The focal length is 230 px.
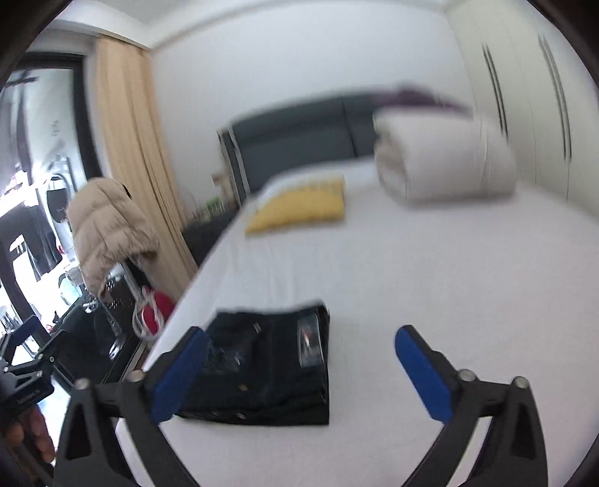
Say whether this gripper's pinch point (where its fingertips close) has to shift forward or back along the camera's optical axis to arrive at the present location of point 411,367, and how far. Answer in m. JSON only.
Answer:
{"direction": "back", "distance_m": 0.035}

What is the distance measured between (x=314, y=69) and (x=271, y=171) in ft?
3.315

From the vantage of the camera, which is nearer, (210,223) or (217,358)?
(217,358)

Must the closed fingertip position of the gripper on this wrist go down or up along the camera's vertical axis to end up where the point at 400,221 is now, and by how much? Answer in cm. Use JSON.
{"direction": "up", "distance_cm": 17.1}

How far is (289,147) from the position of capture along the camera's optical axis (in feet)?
5.916

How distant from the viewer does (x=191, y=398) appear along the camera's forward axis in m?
0.281

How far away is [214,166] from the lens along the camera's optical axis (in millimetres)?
1939

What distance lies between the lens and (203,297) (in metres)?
0.630

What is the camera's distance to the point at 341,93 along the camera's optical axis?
160.4 centimetres

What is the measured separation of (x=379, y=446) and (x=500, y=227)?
73.2cm

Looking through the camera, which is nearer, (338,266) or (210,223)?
(338,266)

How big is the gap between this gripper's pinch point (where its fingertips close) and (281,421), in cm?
21.0

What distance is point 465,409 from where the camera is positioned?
49mm

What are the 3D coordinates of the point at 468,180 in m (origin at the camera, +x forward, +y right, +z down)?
(0.746, 0.692, -0.331)

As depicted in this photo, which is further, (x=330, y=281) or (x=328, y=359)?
(x=330, y=281)

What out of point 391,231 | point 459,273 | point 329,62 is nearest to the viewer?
point 459,273

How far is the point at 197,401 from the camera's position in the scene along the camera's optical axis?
275mm

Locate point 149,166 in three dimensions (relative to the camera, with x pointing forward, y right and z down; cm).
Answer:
(149.9, -125.3, -75.9)

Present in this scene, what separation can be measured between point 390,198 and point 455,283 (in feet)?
2.242

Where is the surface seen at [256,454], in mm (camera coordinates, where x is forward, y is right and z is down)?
(220, -60, 254)

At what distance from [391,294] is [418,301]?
6.2cm

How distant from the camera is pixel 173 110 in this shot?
1632 millimetres

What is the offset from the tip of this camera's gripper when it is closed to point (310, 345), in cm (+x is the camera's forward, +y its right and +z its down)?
(18.7, 1.1, 8.6)

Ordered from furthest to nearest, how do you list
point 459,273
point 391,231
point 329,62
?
point 329,62
point 391,231
point 459,273

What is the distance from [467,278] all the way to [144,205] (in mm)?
1872

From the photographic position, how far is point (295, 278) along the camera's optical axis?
0.601 meters

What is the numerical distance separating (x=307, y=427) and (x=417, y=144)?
929mm
